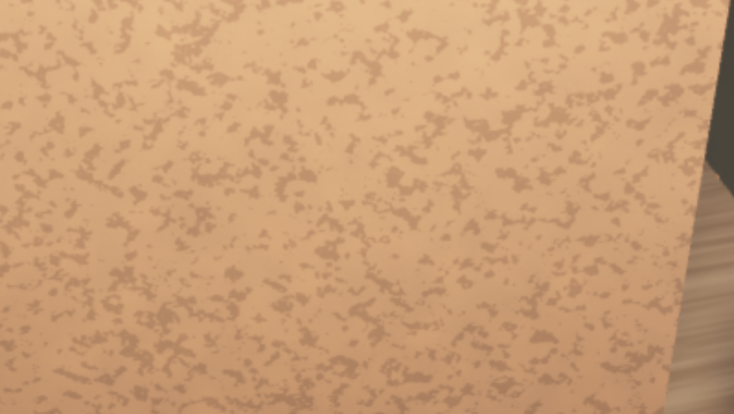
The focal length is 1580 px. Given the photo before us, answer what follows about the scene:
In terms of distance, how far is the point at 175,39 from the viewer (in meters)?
0.415

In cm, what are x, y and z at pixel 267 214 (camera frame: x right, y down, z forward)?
(-2.9, 0.2, 45.5)

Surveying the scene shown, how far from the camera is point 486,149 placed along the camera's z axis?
446 millimetres

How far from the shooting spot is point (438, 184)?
452 mm

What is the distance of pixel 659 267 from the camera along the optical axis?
18.83 inches

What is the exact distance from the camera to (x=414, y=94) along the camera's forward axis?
17.01 inches

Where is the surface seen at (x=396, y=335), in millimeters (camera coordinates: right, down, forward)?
(9, 40, 489)

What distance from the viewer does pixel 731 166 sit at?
1.997 m

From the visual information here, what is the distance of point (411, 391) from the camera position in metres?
0.504

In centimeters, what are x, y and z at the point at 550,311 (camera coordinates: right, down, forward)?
(5.5, 3.2, 48.7)

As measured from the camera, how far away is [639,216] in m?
0.465

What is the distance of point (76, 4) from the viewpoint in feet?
1.331
